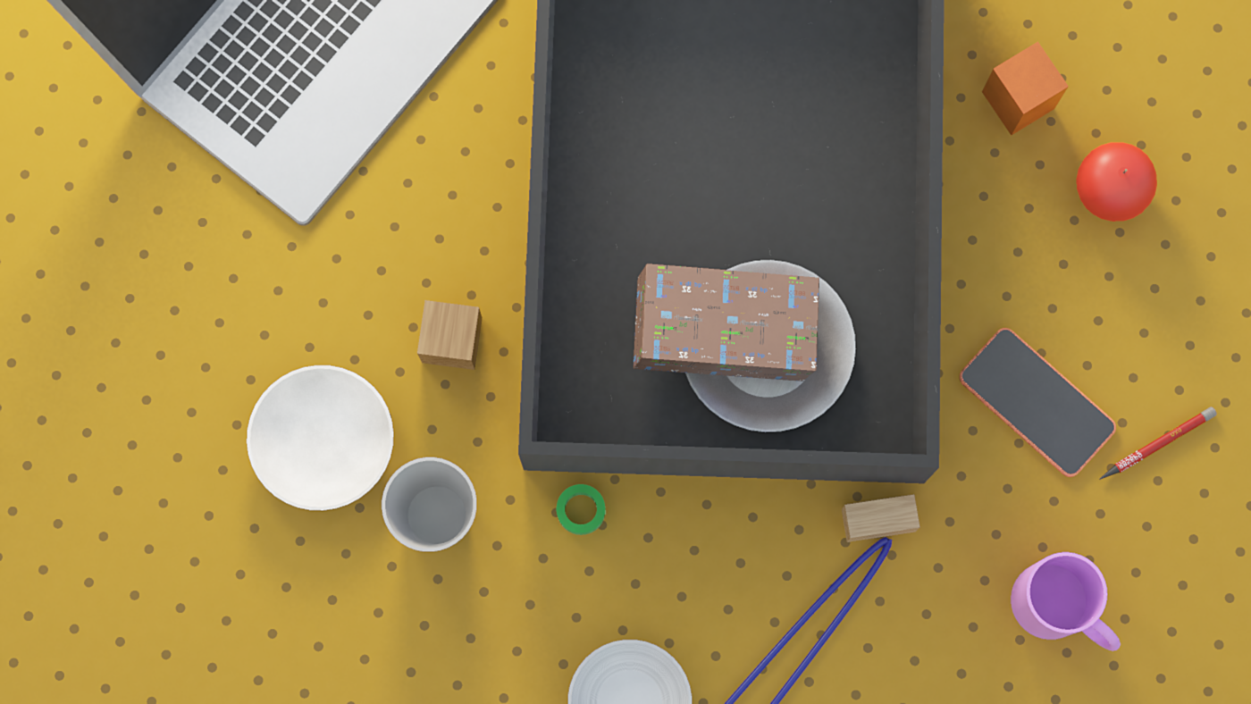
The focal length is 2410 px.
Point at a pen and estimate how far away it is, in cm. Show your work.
Location: (1161, 442)
Edge pixels: (1099, 479), (1214, 410)
Size in the image = √((1214 - 1099)² + (479 - 410)²) = 134 px
Real size ≈ 13.5 cm
Depth = focal length · real size / size in the image = 2410 · 13.5 / 134 = 242.8 cm
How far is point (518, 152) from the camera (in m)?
2.472
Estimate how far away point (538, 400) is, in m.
2.418
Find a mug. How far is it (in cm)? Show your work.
Location: (1062, 599)
Edge pixels: (1012, 588), (1105, 604)
Size in the image = √((1105 - 1012)² + (604 - 588)²) = 94 px
Real size ≈ 8.9 cm
Depth = focal length · real size / size in the image = 2410 · 8.9 / 94 = 228.2 cm
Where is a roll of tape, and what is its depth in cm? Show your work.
Location: (575, 492)
Edge pixels: (581, 484), (581, 534)
Size in the image = 534 - 484 = 50 px
Real size ≈ 5.0 cm
Depth = focal length · real size / size in the image = 2410 · 5.0 / 50 = 241.0 cm
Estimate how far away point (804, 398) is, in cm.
241.1
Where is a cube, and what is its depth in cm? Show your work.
Location: (449, 335)
Edge pixels: (445, 366), (453, 304)
Size in the image = √((453 - 445)² + (366 - 304)²) = 63 px
Real size ≈ 6.2 cm
Depth = focal length · real size / size in the image = 2410 · 6.2 / 63 = 237.2 cm
